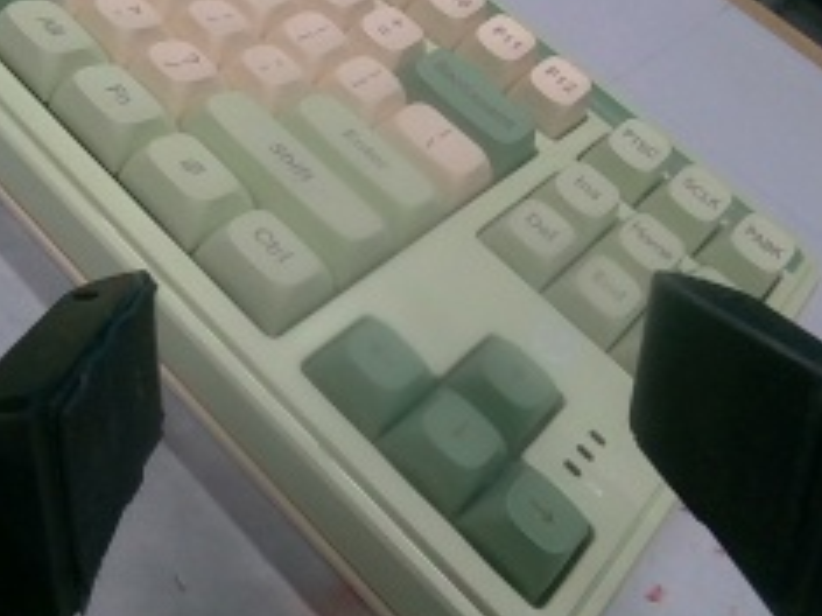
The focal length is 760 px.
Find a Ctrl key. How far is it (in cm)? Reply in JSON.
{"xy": [253, 257], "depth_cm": 14.2}
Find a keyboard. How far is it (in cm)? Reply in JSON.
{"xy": [253, 103], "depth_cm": 16.6}
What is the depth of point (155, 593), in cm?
12.8
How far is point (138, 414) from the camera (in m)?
0.091
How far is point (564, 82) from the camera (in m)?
0.200
